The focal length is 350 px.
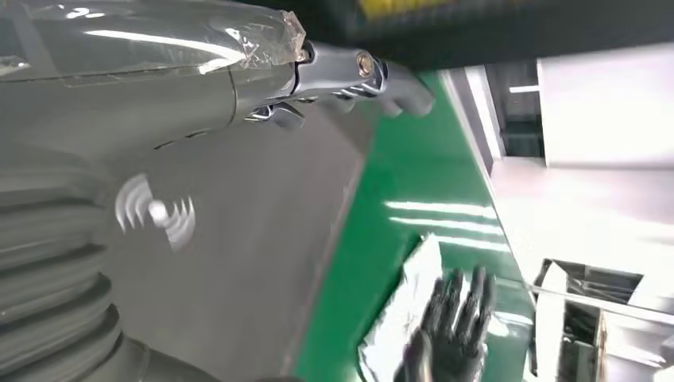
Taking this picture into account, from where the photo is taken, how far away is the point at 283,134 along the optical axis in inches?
14.26

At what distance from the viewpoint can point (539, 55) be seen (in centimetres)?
21.1

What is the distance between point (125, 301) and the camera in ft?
0.80
